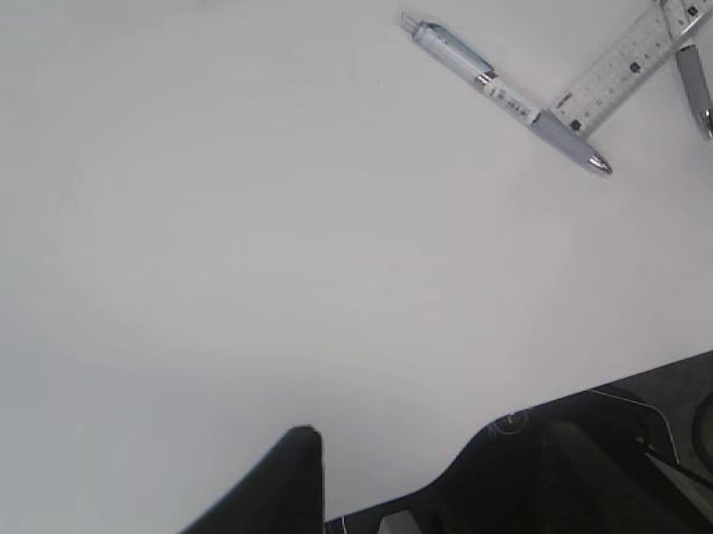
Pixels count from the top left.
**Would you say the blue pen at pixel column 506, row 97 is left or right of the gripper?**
Right

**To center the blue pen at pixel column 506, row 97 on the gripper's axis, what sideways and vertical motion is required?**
4.4 cm to the right and 4.6 cm up

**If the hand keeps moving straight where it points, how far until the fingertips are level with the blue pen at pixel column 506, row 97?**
Roughly 29.0 cm

